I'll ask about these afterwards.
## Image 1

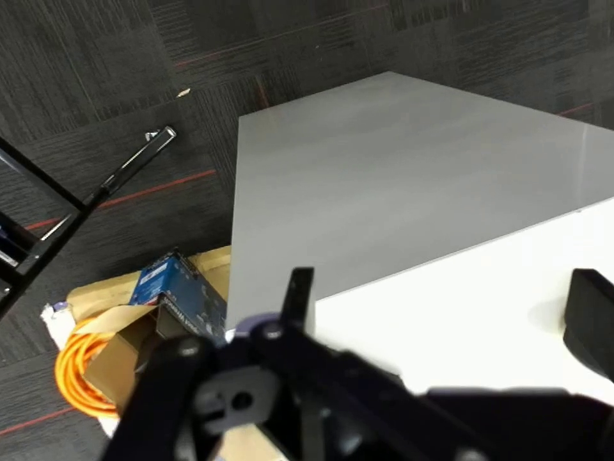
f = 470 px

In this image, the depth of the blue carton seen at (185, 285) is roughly 3.8 feet.
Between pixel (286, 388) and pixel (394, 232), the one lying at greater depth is pixel (394, 232).
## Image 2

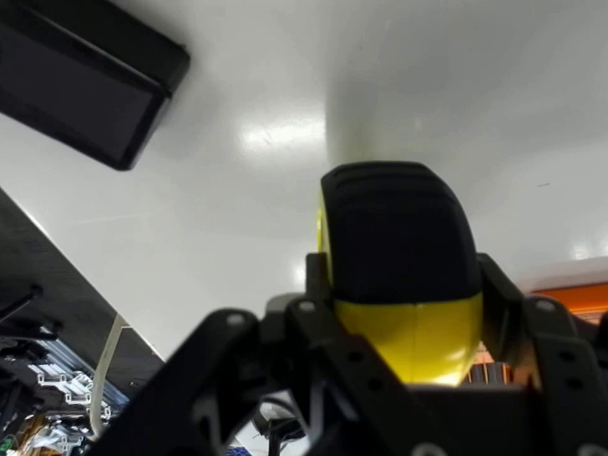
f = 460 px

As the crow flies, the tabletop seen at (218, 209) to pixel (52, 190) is 0.3 feet.
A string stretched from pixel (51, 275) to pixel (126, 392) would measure 4.4 feet.
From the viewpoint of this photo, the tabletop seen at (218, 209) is 0.8 feet away.
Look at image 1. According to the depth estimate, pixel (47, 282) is 4.5 feet from the camera.
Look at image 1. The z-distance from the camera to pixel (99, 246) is 4.5 feet.
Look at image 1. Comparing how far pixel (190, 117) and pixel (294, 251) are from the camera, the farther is pixel (190, 117).
